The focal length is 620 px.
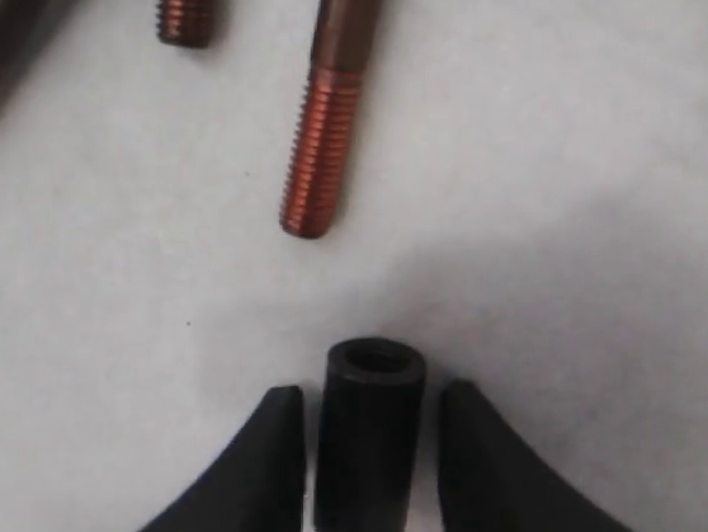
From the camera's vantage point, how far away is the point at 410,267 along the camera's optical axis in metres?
0.114

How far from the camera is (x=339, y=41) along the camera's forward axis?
0.096m

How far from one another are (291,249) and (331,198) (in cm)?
1.5

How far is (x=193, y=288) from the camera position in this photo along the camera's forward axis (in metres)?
0.121

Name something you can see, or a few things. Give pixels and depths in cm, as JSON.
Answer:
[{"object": "bolt", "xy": [322, 151], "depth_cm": 10.3}, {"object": "black sleeve", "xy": [371, 448], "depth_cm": 10.5}]

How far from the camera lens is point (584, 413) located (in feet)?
0.388

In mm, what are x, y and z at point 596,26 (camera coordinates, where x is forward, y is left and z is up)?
(99, -40, 39)

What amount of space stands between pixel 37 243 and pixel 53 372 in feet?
0.089

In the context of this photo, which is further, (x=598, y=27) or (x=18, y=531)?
(x=18, y=531)

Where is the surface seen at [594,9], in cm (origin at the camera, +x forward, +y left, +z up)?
(9.9, -3.9, 4.2)

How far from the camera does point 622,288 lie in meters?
0.111

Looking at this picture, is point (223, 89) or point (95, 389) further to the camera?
point (95, 389)

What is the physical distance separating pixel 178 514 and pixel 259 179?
0.058 meters

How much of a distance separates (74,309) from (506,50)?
0.095 metres

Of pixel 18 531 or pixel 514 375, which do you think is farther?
pixel 18 531

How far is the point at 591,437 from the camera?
0.120 m

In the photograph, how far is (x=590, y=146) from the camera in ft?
0.344

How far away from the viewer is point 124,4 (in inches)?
4.21
